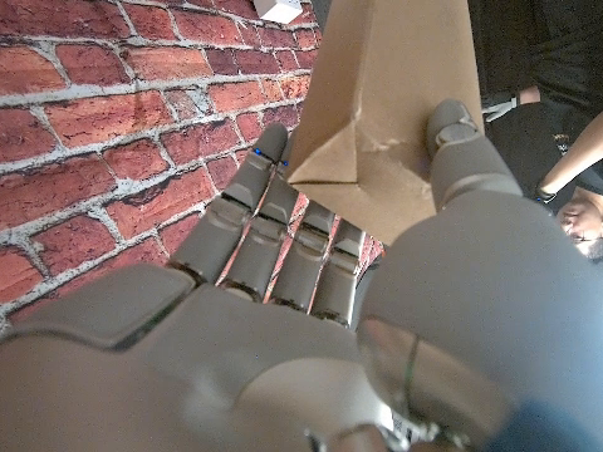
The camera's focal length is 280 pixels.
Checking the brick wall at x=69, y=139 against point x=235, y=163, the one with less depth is the brick wall at x=69, y=139.
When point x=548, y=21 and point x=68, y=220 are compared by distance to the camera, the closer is point x=68, y=220.
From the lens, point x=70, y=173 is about 0.422 m away.
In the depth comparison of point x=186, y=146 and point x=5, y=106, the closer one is point x=5, y=106.
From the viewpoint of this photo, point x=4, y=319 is 0.344 m away.
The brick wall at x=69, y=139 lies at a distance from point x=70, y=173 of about 0.046 m.
